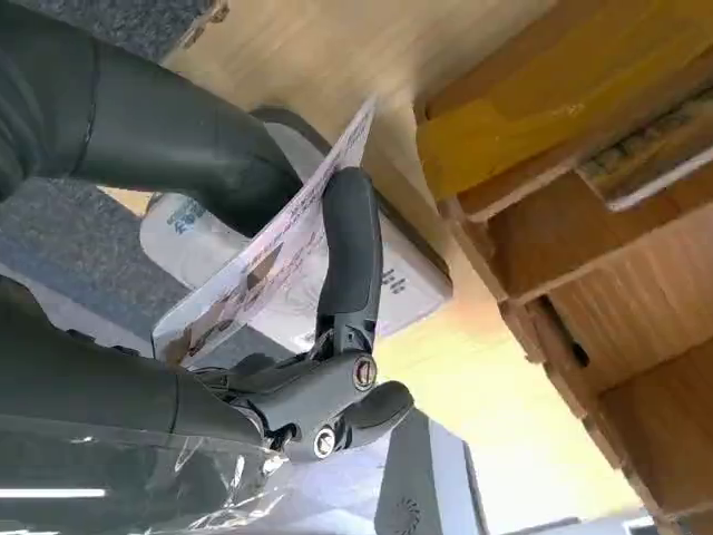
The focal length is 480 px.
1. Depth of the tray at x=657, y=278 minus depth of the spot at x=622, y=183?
8.1 cm
